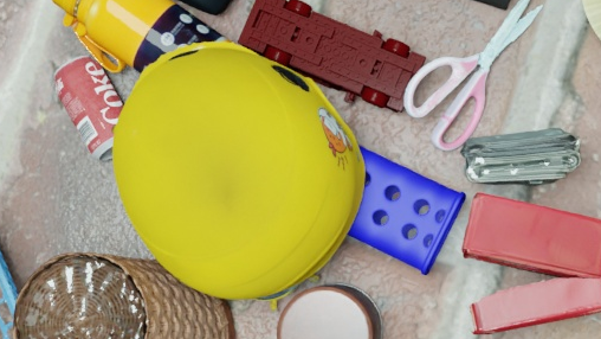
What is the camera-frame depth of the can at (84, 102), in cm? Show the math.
Edge pixels: (60, 66), (110, 157)
True size parallel to the image plane: about 10.4 cm
Size in the image = sqrt((110 - 60)^2 + (157 - 66)^2) = 104 px
Focal length: about 1090 px
Depth = focal length * true size / size in the image = 1090 * 10.4 / 104 = 109.0 cm
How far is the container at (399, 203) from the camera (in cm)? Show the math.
Edge pixels: (362, 153), (465, 200)
True size parallel to the image plane: about 10.6 cm
Size in the image = sqrt((465 - 362)^2 + (200 - 153)^2) = 113 px
Depth = focal length * true size / size in the image = 1090 * 10.6 / 113 = 102.2 cm
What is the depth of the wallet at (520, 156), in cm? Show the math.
Edge pixels: (464, 166), (579, 152)
True size parallel to the image plane: about 10.3 cm
Size in the image = sqrt((579 - 464)^2 + (166 - 152)^2) = 116 px
Depth = focal length * true size / size in the image = 1090 * 10.3 / 116 = 96.8 cm
